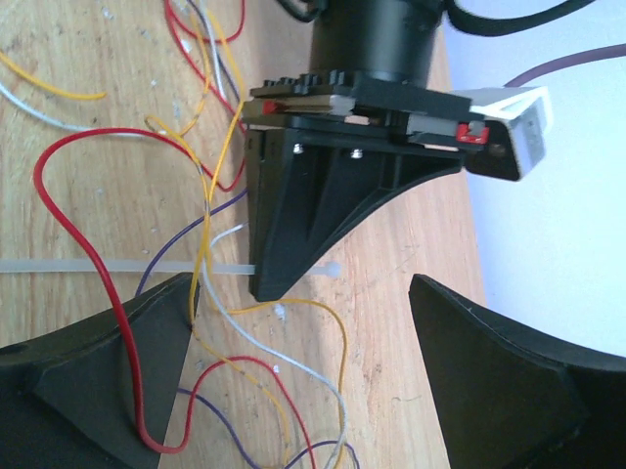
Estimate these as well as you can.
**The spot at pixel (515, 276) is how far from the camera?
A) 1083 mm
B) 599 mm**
B) 599 mm

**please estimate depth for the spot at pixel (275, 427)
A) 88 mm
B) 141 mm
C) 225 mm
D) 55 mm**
C) 225 mm

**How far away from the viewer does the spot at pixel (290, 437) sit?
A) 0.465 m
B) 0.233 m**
B) 0.233 m

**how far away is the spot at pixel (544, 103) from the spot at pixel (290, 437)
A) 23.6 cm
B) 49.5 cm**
A) 23.6 cm

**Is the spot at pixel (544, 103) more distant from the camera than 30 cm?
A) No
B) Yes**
A) No

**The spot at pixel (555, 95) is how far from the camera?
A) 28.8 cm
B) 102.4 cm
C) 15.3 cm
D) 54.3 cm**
D) 54.3 cm

